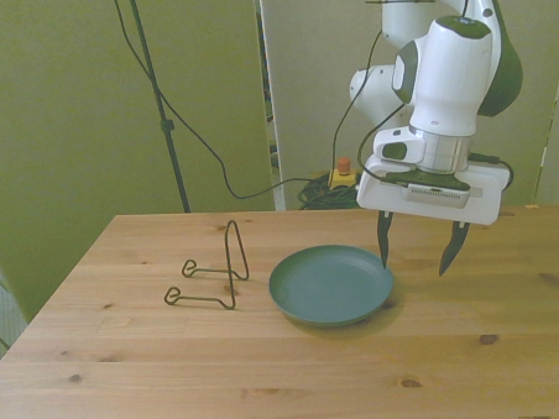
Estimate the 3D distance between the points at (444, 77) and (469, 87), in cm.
3.2
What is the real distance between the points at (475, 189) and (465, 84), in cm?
14.8
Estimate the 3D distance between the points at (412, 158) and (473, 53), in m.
0.141
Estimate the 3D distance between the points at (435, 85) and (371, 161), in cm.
12.9
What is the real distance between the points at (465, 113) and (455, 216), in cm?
14.9
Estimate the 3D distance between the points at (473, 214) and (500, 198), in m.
0.041
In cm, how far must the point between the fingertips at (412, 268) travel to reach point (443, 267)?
4.7
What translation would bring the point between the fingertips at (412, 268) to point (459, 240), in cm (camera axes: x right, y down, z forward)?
6.1, -4.3, -4.4
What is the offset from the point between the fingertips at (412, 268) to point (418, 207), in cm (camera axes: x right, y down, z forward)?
-0.3, -9.0, -6.9
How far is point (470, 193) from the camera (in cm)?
66.4
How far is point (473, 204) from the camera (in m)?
0.668
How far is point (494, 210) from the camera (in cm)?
66.9
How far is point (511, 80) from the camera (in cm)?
65.9
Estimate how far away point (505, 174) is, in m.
0.658
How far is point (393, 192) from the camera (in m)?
0.673
